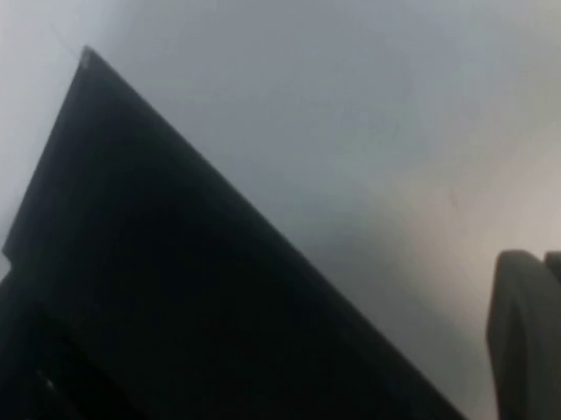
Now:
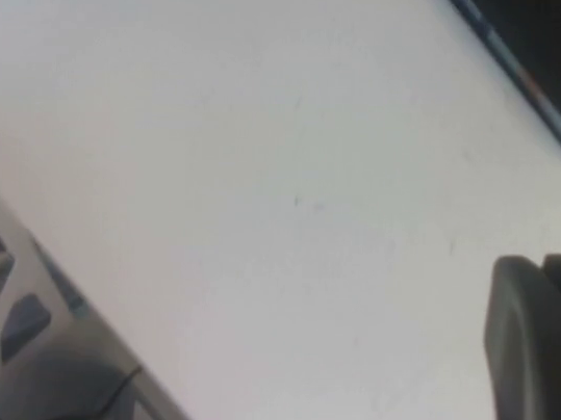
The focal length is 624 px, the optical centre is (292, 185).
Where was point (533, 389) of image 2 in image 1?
on the gripper
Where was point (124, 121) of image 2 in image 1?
out of view
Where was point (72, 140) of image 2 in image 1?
out of view
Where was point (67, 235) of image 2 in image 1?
out of view
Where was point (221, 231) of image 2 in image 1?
out of view
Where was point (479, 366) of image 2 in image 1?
out of view
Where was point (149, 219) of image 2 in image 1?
out of view
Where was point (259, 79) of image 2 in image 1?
out of view
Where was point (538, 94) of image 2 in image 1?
out of view
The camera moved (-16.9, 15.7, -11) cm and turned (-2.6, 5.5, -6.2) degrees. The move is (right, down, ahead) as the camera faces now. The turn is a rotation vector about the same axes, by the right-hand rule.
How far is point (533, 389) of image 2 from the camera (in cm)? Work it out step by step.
Same point in image 1: it moves with the camera, so can't triangulate
Depth ≈ 7.5 cm
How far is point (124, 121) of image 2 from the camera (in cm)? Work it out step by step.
Same point in image 1: out of view, so can't triangulate
Depth ≈ 33.1 cm
